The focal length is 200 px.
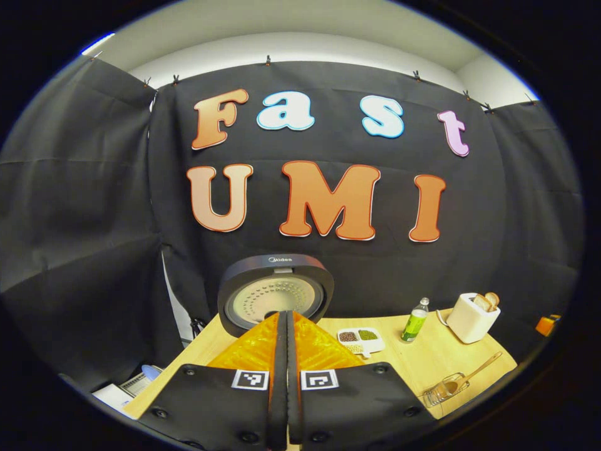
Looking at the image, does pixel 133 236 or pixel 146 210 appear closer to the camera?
pixel 133 236

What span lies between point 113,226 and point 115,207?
95 mm

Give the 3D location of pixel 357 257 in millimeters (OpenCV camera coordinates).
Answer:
(227, 140, 758)

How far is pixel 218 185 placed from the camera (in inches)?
30.49

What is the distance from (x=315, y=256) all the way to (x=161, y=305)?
89.3cm

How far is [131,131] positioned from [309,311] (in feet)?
3.714

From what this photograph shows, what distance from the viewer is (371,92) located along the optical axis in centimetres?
65.5

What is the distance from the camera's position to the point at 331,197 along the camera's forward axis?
2.378ft

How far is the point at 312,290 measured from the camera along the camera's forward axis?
382 millimetres

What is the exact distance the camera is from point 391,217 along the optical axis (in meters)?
0.726

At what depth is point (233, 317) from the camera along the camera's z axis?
0.356 meters

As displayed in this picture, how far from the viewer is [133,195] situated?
672 mm

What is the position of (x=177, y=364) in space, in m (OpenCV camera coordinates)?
(-0.359, 0.480, 0.375)

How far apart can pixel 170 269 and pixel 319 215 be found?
837mm

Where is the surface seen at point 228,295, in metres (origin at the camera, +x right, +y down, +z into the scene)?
(-0.125, 0.141, 0.315)

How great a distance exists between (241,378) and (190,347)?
677mm

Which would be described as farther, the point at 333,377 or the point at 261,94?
the point at 261,94

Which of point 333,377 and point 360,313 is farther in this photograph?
point 360,313

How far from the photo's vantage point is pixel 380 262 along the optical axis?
75.4 centimetres

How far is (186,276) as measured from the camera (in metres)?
0.933

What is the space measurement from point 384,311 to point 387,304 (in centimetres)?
4.0

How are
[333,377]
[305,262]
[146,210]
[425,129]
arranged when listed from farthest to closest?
[146,210]
[425,129]
[305,262]
[333,377]

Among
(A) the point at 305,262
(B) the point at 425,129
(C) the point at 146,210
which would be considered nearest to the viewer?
(A) the point at 305,262
